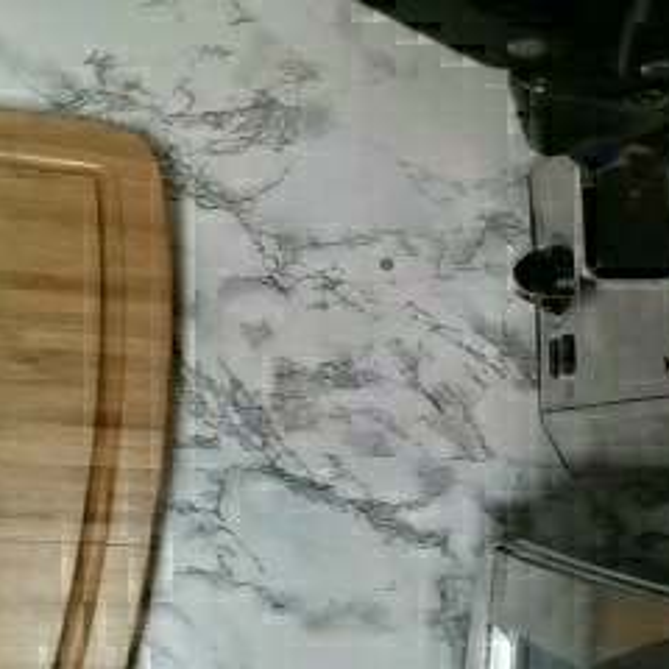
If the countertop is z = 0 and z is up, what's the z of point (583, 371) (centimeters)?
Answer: 8
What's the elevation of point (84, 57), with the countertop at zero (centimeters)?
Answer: 0
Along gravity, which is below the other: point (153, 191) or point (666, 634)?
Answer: point (153, 191)
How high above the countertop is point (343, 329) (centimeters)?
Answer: 0
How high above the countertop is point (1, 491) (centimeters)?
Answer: 2
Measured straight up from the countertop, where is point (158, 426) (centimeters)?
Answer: 2
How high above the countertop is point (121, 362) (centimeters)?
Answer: 2
